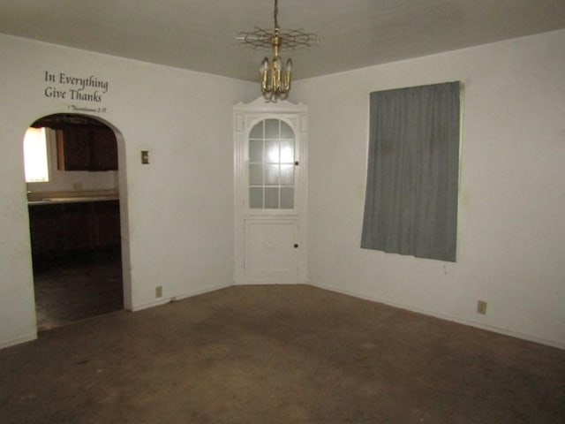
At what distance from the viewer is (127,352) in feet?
10.9

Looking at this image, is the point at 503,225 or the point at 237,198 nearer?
the point at 503,225

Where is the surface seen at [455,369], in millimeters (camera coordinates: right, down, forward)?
(1320, 1199, 3025)

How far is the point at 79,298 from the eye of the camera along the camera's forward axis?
4668mm

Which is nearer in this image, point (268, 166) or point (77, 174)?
point (268, 166)

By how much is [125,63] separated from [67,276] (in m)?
3.20

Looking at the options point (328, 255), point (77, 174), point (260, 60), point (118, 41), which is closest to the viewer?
point (118, 41)

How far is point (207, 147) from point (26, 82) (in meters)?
1.93

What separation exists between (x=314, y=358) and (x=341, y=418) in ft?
2.57

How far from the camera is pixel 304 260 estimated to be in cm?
522

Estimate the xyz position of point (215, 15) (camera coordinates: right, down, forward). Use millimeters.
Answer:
(-482, -1421, 2877)

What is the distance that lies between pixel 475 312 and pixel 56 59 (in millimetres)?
4511

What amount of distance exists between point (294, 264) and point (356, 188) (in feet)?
4.34

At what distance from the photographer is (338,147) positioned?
4766 millimetres

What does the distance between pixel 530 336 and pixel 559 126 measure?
5.94 feet

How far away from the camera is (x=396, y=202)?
4230 millimetres

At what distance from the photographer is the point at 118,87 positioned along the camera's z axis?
156 inches

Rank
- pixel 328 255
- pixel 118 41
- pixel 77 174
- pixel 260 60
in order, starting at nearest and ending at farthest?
1. pixel 118 41
2. pixel 260 60
3. pixel 328 255
4. pixel 77 174

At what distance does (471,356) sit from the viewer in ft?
10.6

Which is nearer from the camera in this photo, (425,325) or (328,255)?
(425,325)

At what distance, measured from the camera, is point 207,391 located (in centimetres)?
274

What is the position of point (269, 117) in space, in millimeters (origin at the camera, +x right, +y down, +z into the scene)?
(-161, -1185, 5012)

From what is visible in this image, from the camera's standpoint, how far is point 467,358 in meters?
3.21
